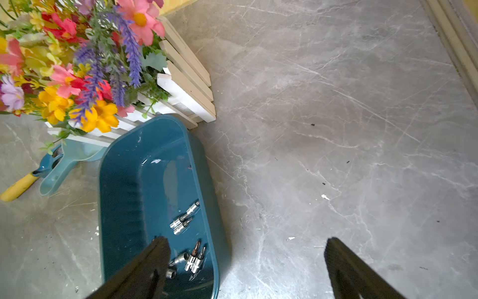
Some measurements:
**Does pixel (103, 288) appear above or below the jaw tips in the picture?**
Below.

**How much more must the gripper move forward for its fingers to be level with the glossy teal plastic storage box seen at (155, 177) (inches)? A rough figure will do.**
7 inches.

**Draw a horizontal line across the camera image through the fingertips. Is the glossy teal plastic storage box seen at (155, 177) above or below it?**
Above.

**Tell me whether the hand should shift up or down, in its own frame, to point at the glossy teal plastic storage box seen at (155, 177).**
Down.

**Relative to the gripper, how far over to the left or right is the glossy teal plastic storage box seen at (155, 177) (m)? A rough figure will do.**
Left: 0.16 metres.

